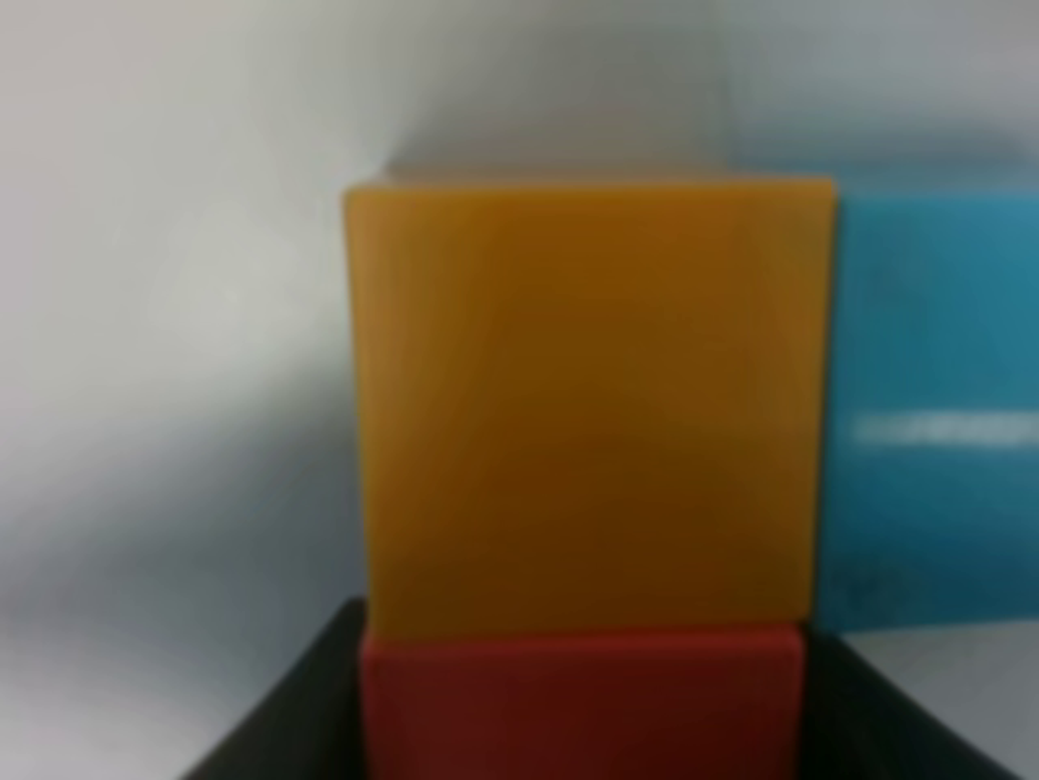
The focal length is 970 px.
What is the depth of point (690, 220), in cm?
8.6
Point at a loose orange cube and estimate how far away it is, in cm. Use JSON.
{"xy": [583, 407], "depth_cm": 9.0}
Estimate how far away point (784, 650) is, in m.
0.096
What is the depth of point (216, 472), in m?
0.119
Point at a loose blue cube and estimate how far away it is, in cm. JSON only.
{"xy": [932, 407], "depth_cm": 9.6}
